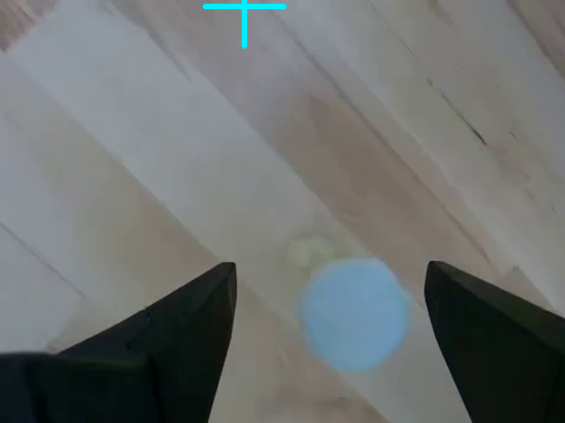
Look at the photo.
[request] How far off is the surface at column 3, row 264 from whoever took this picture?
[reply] 0.140 meters.
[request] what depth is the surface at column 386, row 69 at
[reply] 0.149 meters.
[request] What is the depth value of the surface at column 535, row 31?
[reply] 0.154 meters.
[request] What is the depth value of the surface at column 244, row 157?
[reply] 0.146 meters.
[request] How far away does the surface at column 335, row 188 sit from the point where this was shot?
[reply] 0.151 meters.
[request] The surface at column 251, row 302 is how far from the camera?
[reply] 0.151 meters.
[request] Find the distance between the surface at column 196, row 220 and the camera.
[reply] 0.146 meters.
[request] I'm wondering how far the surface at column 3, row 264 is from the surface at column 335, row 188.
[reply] 0.125 meters.
